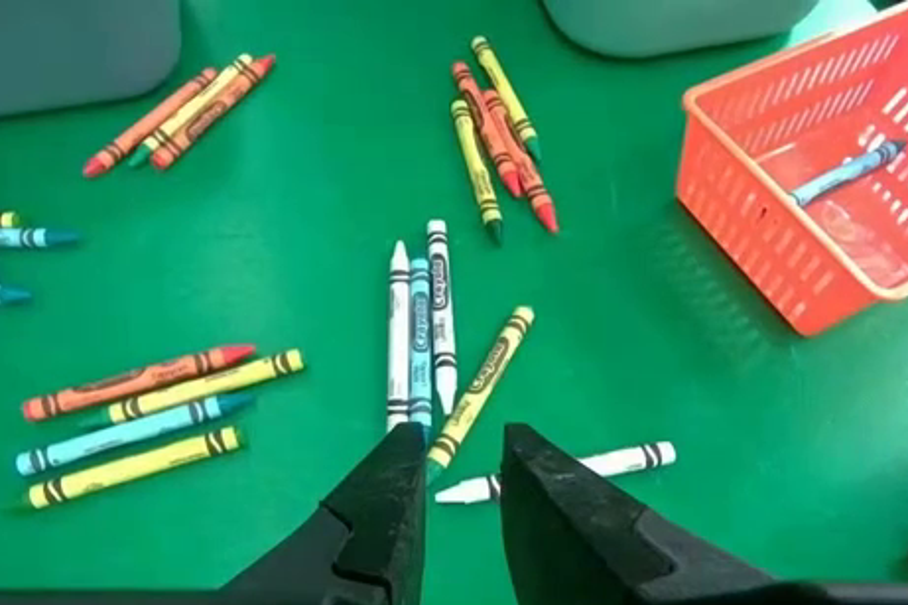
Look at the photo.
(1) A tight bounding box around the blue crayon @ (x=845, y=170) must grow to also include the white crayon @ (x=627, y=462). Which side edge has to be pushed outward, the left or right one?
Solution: left
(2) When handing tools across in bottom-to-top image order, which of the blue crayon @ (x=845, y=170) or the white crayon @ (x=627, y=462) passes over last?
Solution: the blue crayon
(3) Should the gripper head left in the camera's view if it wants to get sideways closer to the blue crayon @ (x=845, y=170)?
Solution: no
